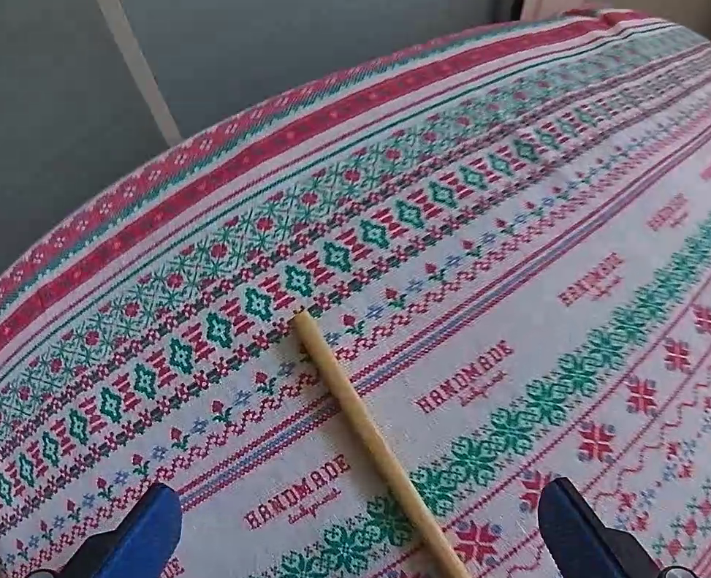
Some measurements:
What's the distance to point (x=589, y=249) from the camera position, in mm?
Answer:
Approximately 175 mm.
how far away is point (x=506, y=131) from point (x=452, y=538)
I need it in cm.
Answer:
Approximately 18.4 cm.
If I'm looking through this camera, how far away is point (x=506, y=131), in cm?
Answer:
Approximately 20.7 cm.
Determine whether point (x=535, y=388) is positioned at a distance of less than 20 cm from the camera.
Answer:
Yes.
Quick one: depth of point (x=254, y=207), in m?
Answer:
Approximately 0.189 m.
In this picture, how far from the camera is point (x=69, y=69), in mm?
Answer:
Approximately 214 mm.
